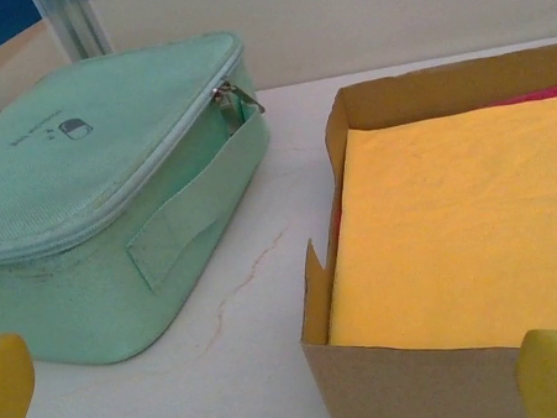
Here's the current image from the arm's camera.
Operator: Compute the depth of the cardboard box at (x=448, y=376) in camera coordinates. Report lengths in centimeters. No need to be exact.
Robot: 17 cm
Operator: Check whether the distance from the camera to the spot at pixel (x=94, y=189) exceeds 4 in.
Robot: yep
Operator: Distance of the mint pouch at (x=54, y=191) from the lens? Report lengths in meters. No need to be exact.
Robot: 0.26 m
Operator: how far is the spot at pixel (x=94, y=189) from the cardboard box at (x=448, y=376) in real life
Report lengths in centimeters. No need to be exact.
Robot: 18 cm
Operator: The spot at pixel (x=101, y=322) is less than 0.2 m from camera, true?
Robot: nope
